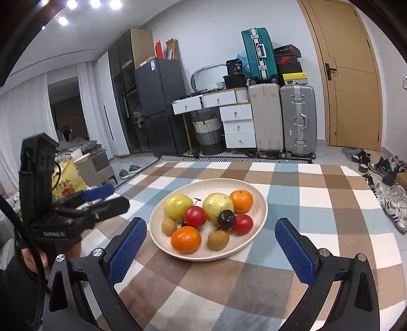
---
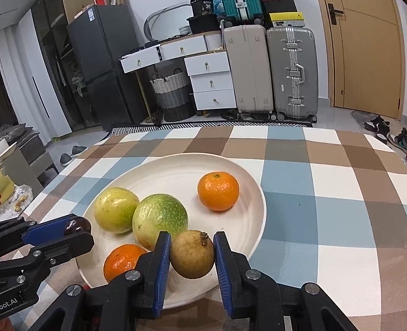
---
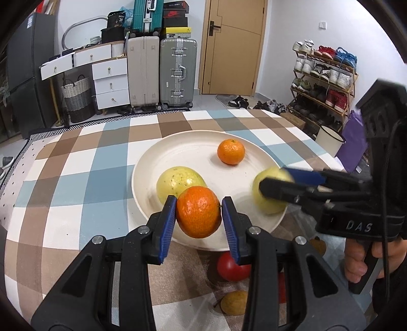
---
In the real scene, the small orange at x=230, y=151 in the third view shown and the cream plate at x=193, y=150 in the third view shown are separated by seven centimetres, point to point.
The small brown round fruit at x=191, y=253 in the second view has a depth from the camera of ten centimetres.
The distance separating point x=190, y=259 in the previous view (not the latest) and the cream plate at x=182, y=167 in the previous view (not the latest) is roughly twenty-two centimetres.
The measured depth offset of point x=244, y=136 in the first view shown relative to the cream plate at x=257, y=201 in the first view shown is one hundred sixty-two centimetres.
